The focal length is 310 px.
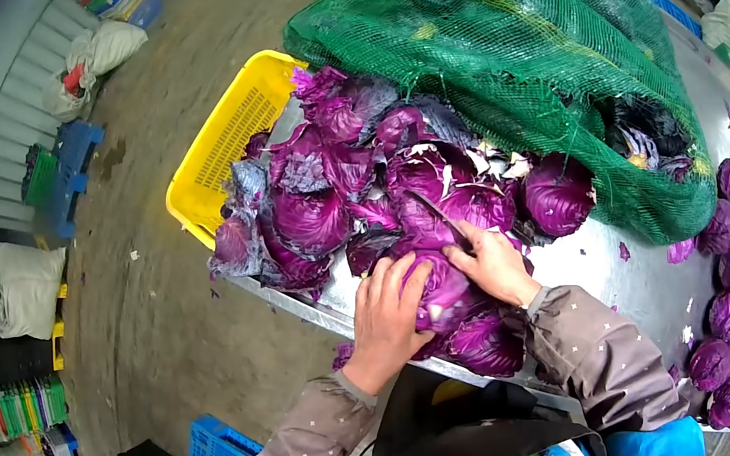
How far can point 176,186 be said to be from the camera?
832mm

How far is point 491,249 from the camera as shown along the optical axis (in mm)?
323

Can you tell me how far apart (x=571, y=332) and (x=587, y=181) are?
257 mm

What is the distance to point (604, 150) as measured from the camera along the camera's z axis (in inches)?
11.08

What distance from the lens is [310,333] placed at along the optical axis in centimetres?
129.4

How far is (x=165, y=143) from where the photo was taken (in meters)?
1.597

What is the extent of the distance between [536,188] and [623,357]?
292 mm

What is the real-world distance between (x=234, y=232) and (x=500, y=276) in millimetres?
429

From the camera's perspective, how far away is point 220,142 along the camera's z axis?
92.3 cm

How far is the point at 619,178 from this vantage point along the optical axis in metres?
0.318

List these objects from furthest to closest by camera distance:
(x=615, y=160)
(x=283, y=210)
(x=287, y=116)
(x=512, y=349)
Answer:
(x=287, y=116) > (x=283, y=210) > (x=512, y=349) > (x=615, y=160)

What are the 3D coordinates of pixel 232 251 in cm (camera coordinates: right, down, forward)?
(-23.3, 3.8, 50.3)

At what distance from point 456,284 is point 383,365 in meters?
0.126

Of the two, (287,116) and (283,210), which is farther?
(287,116)

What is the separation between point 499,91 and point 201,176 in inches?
36.47

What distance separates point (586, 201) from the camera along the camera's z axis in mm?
378

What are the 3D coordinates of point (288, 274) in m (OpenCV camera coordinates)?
(-0.113, 0.067, 0.440)

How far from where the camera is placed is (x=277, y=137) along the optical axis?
0.527m

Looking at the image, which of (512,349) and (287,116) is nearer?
(512,349)

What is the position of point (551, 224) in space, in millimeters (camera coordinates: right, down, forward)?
(281, -10, 404)

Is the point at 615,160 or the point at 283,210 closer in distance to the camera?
the point at 615,160

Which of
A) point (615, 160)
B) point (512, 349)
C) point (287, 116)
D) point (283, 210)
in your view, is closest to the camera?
point (615, 160)

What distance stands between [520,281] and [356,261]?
0.236 metres
